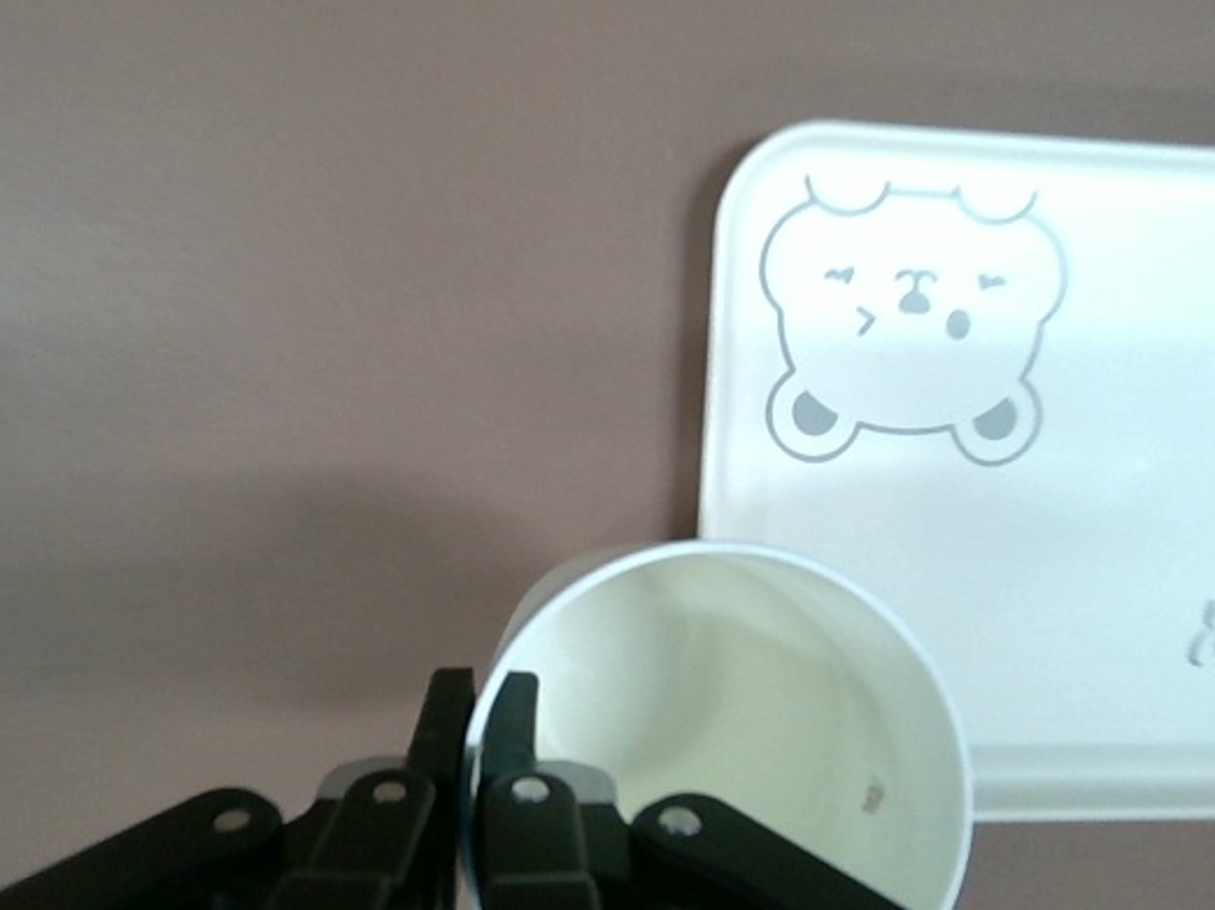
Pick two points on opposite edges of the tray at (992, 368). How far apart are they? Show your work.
True size ≈ 22.5 cm
Edge pixels: (986, 136), (986, 818)
Size in the image = 818 - 136 = 682 px
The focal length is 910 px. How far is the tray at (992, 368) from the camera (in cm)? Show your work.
Depth = focal length * true size / size in the image = 910 * 22.5 / 682 = 30.0 cm
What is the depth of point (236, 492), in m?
0.276
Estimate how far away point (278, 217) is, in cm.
27.0
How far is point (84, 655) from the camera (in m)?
0.276
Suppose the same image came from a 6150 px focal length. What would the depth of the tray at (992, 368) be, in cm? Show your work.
Depth = focal length * true size / size in the image = 6150 * 22.5 / 682 = 202.9 cm
